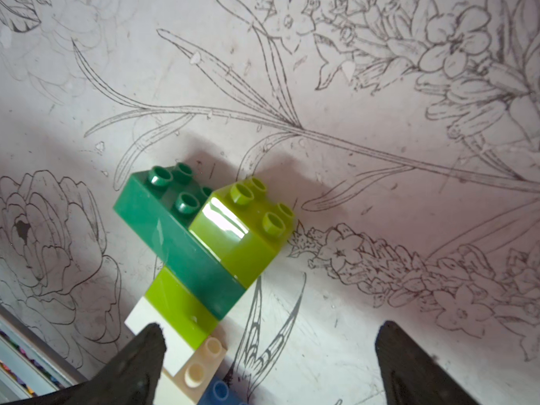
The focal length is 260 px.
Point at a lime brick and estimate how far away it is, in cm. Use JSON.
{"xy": [243, 227], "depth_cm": 9.5}
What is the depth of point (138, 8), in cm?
12.8
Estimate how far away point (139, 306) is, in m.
0.116
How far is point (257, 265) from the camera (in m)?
0.097
